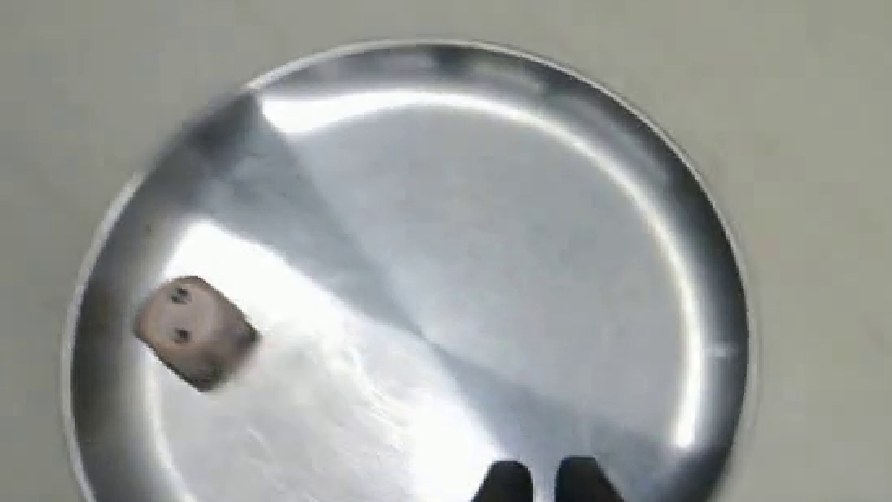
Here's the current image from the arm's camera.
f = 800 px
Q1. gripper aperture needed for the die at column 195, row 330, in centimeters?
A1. Around 4.2 centimeters, I'd say.

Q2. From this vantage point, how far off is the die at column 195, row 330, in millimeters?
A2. 287 millimeters.

